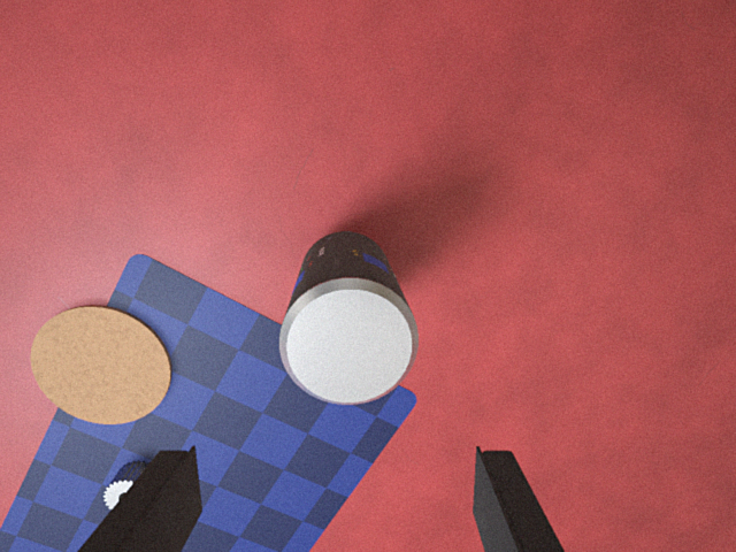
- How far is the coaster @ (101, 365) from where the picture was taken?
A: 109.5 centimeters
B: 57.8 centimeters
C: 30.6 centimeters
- C
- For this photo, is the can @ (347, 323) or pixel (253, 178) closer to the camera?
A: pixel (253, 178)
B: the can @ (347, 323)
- B
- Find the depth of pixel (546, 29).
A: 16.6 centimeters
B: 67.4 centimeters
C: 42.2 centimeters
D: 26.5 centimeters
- D
